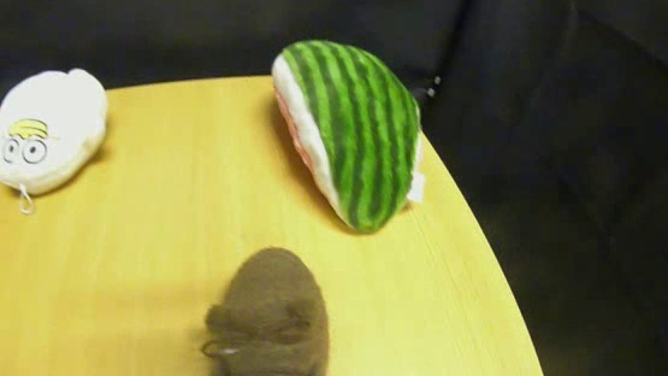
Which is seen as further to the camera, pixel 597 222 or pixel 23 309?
pixel 597 222

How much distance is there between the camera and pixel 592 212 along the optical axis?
62.8cm

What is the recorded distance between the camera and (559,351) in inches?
25.52

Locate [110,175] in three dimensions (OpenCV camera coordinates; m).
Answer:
(-0.277, -0.027, 0.441)

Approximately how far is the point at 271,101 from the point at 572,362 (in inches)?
30.77

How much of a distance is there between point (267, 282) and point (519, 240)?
0.698 m

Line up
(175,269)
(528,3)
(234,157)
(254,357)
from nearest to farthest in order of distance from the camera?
1. (254,357)
2. (175,269)
3. (234,157)
4. (528,3)

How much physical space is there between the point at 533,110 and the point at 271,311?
29.41 inches

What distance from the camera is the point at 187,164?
1.547 ft

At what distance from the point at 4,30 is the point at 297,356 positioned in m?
0.808

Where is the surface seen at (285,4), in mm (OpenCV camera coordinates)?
(-75, -422, 705)

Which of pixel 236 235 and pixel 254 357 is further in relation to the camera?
pixel 236 235

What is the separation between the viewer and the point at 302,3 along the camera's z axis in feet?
2.347

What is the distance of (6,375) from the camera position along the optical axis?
0.231 meters

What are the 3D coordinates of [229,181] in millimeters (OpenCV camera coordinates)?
(-123, -11, 457)

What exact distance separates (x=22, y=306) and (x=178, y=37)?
24.06 inches

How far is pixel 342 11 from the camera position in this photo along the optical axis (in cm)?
75.7

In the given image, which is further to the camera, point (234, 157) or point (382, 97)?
point (234, 157)

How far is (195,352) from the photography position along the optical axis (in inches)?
11.67

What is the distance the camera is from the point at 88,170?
44.3 cm

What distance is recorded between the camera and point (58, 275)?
0.326 meters

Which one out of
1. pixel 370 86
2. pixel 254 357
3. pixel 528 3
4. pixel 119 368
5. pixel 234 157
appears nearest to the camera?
pixel 254 357

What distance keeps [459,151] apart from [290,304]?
82.0cm
